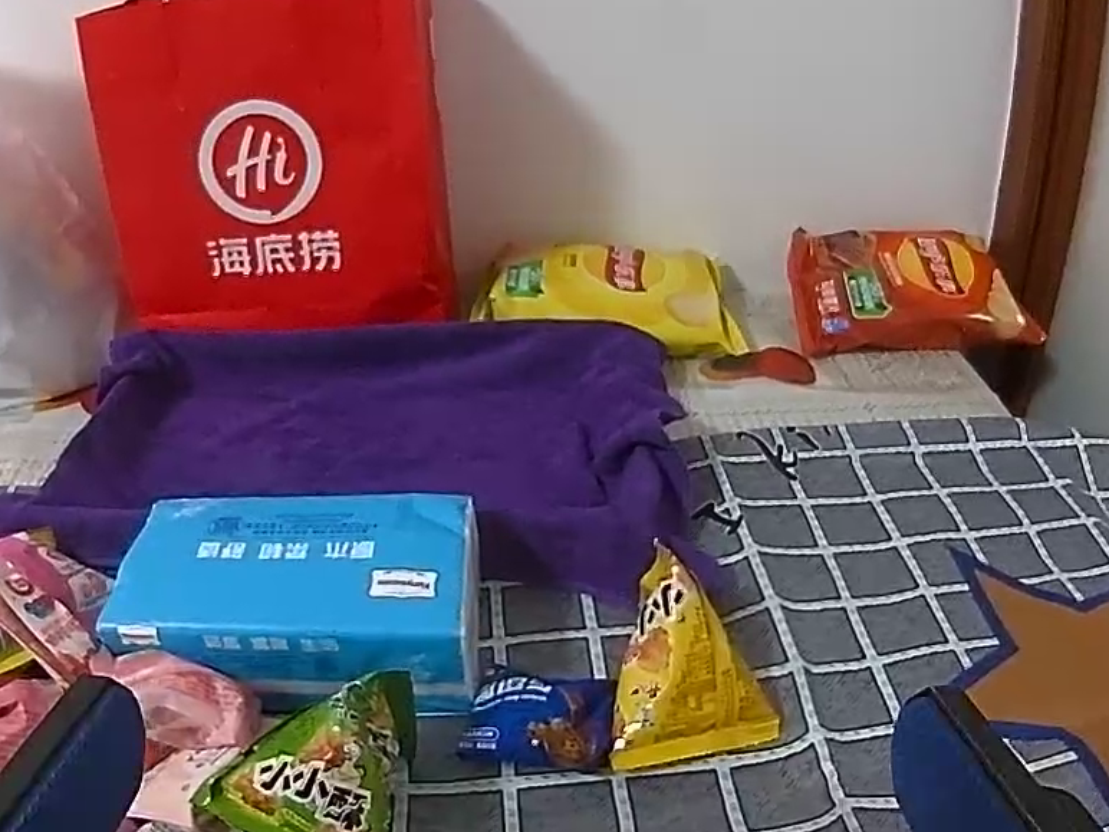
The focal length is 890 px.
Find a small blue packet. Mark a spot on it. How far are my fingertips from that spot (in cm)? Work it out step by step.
Where the fingertips would meet: pixel (525, 679), depth ≈ 12.9 cm
Small blue packet: pixel (535, 722), depth ≈ 33.8 cm
Forward = object depth - fingertip depth = 33.8 - 12.9 = 20.9 cm
Right of the fingertips ≈ 0.6 cm
Down from the fingertips ≈ 7.7 cm
Straight-line distance = sqrt(forward^2 + right^2 + down^2) = sqrt(20.9^2 + 0.6^2 + 7.7^2) = 22.3 cm
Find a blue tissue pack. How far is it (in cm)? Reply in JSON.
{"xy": [299, 592], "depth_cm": 34.4}
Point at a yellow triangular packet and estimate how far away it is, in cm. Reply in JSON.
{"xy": [678, 671], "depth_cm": 33.1}
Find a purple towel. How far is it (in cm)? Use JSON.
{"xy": [356, 420], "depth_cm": 55.0}
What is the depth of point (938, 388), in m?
0.576
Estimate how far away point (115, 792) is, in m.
0.092
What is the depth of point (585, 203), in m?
0.669
